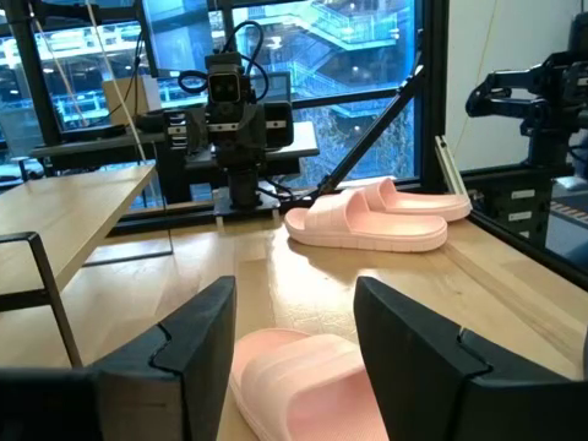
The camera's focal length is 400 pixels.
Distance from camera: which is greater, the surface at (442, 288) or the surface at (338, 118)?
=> The surface at (338, 118), it's more distant.
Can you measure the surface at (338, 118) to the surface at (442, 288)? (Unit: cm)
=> That's roughly 318.4 cm.
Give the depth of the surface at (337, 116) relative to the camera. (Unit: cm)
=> Maybe 349.1 cm.
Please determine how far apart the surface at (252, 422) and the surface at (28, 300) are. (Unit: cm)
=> I'd say 17.9 cm.
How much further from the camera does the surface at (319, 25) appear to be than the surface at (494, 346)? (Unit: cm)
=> Around 319.1 cm, I think.
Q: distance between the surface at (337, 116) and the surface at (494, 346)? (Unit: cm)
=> Best guess: 355.9 cm.
